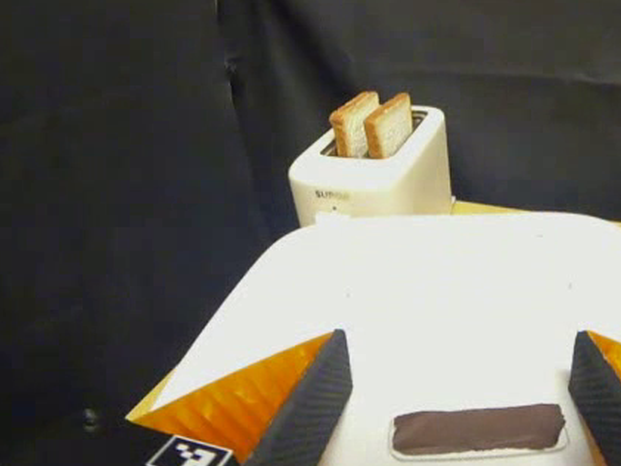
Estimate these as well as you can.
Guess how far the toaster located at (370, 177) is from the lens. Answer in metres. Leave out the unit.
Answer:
0.407
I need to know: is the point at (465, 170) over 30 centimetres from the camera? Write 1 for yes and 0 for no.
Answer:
1
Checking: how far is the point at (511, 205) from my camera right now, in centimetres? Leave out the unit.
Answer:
65.4
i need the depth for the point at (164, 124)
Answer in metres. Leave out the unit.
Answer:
0.706
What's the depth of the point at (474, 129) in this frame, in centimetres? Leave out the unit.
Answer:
61.4
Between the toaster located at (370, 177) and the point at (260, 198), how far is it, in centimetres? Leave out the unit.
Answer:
49.9
